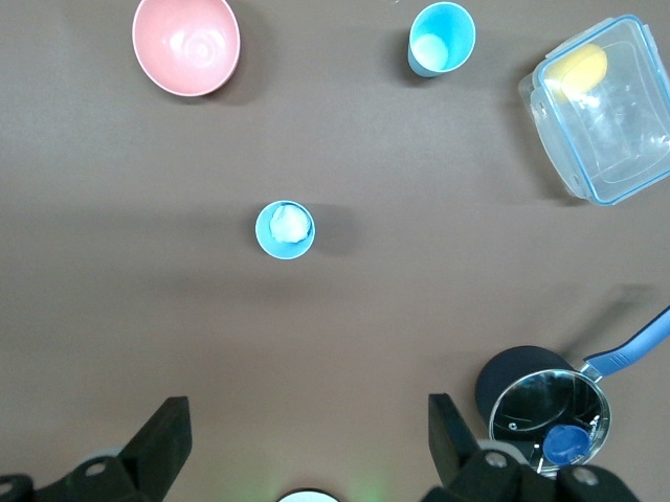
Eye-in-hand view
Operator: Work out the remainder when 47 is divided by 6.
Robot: The remainder is 5.
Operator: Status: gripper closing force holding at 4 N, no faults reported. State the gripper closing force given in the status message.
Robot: The gripper closing force is 4 N.
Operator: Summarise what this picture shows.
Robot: A grey-brown surface seen from above holds a bowl, cups, a clear container with a yellow item inside and a lidded saucepan, with black gripper parts at the bottom edge.
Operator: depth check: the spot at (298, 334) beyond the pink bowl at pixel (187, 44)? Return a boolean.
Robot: true
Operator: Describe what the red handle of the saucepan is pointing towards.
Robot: The handle is blue, pointing up and right.
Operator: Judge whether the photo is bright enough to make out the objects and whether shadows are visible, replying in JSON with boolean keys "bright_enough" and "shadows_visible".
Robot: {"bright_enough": true, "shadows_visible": true}
